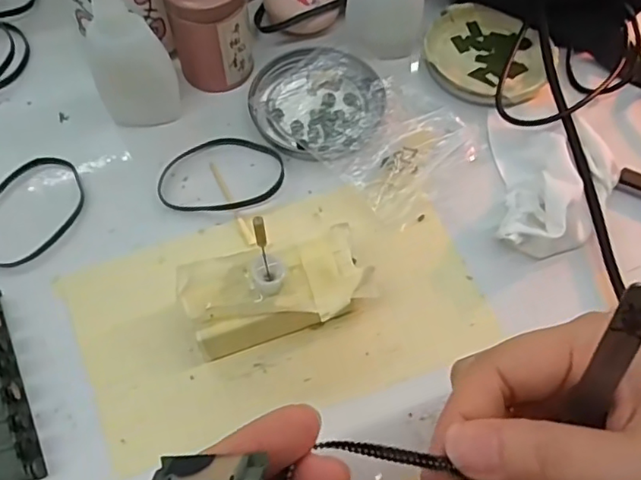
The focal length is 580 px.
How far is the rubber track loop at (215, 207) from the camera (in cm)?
32.7
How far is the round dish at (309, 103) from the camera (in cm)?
34.4
